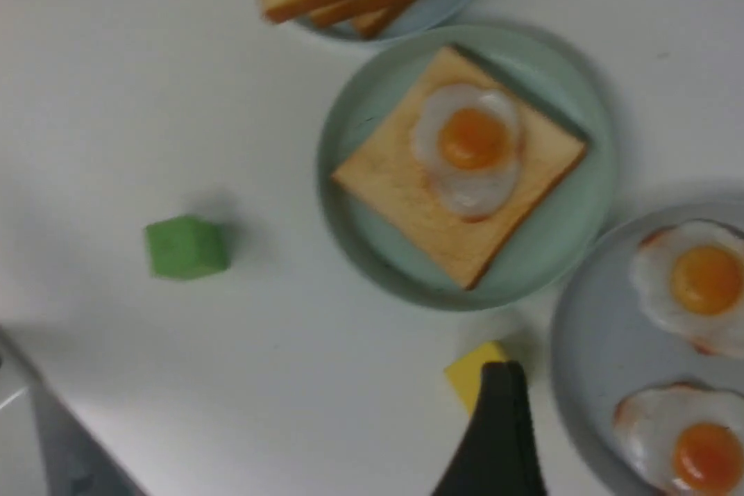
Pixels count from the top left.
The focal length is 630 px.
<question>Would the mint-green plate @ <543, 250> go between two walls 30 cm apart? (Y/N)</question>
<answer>Y</answer>
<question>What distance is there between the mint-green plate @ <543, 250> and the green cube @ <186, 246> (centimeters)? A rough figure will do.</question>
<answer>about 23 cm</answer>
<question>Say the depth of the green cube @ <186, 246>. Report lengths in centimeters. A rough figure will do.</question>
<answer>about 41 cm</answer>
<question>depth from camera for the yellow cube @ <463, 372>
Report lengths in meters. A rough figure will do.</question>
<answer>about 0.36 m</answer>
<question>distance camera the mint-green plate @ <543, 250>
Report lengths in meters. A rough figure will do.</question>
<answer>about 0.39 m</answer>
